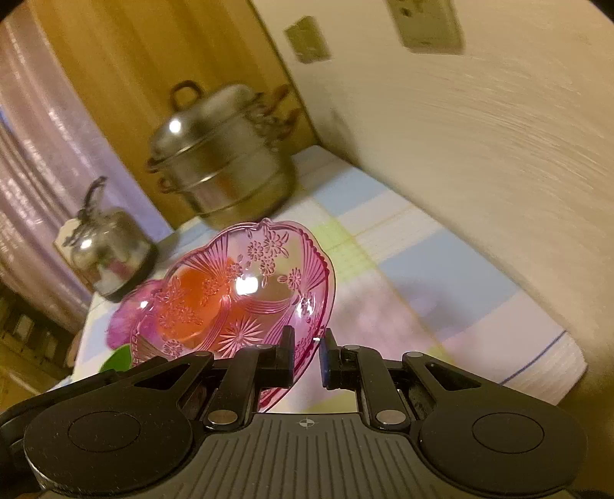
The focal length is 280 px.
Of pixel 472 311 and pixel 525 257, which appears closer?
pixel 525 257

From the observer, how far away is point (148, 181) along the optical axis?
67.6 cm

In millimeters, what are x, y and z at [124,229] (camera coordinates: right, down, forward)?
(-445, -88, 603)

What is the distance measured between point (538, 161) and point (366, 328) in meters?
0.252

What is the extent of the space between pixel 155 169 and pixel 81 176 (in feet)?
3.955

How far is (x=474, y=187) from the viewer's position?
0.898 feet

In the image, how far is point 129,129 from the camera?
1.896 ft

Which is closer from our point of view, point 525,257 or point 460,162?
point 525,257

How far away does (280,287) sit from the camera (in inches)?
7.48

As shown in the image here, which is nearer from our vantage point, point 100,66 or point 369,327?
point 369,327

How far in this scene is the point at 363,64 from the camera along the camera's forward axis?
322 mm

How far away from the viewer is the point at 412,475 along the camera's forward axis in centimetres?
3.9

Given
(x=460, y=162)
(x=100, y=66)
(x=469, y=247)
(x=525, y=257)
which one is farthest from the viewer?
(x=100, y=66)

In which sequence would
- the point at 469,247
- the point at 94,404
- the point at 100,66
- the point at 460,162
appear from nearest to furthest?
the point at 94,404 → the point at 460,162 → the point at 469,247 → the point at 100,66

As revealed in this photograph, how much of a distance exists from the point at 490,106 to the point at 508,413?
0.792ft

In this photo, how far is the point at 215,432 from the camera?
0.052 metres

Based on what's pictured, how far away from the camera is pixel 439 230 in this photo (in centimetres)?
37.2

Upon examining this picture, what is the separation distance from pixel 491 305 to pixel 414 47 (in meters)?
0.285

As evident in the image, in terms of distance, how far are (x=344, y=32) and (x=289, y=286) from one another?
0.364m

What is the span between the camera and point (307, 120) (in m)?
0.722

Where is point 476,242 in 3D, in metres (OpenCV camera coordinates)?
(0.220, -0.029, 0.322)

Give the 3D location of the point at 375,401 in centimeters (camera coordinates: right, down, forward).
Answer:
(1.7, 3.3, 6.3)

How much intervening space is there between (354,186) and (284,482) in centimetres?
53.9
